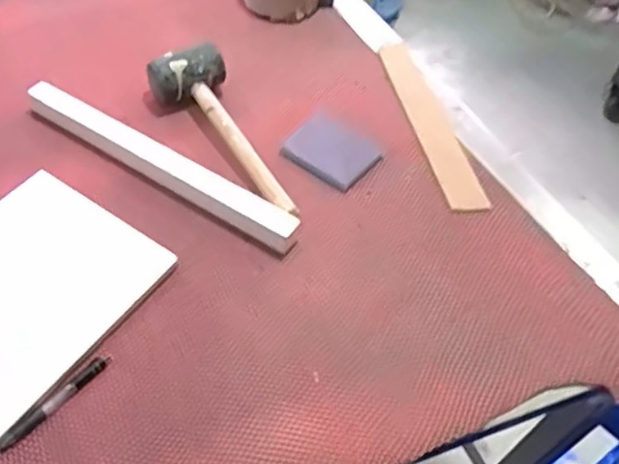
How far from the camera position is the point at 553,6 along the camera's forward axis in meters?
2.318

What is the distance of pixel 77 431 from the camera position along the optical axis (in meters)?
0.622

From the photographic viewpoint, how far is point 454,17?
2.247 metres

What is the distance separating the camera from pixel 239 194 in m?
0.797

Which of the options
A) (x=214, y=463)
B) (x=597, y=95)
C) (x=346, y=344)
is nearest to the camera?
(x=214, y=463)

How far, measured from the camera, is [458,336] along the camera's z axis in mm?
747

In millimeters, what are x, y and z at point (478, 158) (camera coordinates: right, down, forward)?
(238, -107, 944)

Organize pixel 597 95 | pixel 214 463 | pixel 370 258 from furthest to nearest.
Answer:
pixel 597 95
pixel 370 258
pixel 214 463

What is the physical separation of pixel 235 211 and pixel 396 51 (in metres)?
0.454

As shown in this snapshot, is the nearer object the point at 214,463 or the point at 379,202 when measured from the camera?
the point at 214,463

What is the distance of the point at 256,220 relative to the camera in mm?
787

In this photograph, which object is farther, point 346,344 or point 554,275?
point 554,275

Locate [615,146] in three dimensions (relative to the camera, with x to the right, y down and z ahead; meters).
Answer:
(0.874, -0.252, 1.974)

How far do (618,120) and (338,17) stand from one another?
1.220 meters

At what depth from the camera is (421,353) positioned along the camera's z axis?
2.390 feet

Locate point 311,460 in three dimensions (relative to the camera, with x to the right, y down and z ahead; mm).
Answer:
(0, 230, 639)

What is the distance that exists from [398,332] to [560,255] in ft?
0.829

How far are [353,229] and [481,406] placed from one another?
0.834 feet

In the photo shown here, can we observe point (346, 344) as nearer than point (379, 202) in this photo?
Yes

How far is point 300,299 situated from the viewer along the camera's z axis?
2.456 feet

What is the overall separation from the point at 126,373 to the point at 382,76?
0.626 m

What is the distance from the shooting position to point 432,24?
2222mm

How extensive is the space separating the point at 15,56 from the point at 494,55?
1625mm
